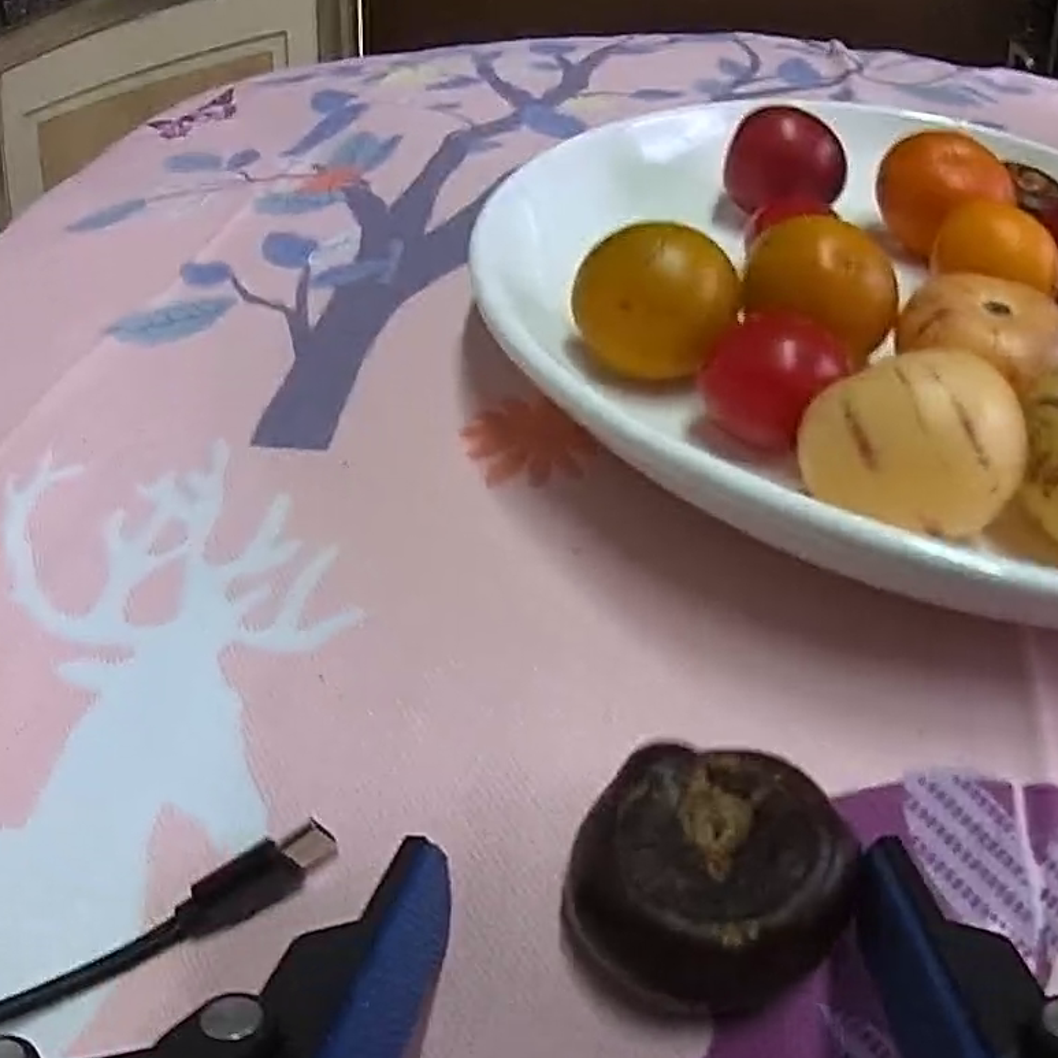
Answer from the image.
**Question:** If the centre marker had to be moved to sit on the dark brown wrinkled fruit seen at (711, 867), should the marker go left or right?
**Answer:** right

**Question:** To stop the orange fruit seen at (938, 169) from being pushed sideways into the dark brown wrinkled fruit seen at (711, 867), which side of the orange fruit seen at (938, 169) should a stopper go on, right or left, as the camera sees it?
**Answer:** left

